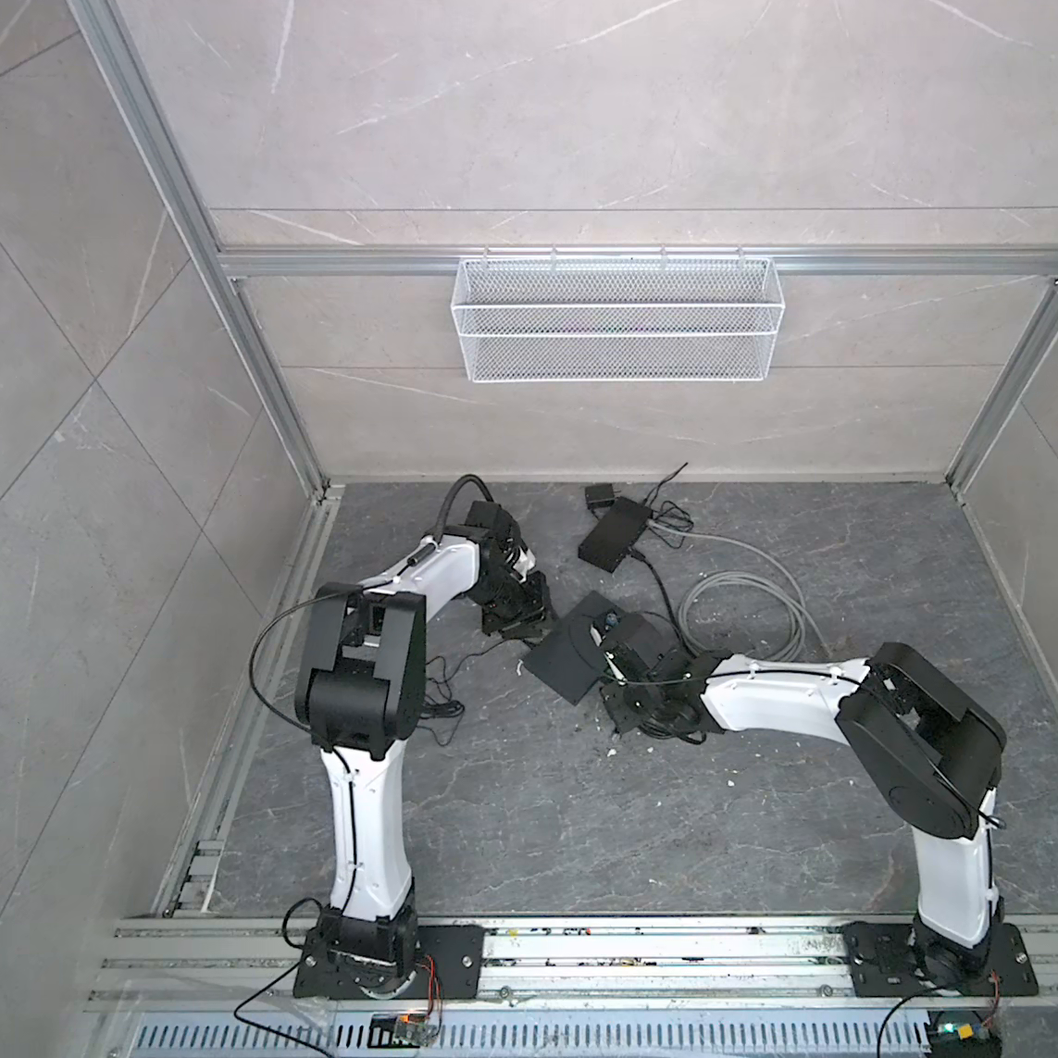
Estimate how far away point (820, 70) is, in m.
0.778
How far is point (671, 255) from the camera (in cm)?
92.0
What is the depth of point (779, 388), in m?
1.123
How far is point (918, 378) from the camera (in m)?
1.115
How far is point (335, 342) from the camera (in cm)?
105.5
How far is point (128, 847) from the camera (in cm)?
78.4
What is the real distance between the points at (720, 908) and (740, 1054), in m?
0.136
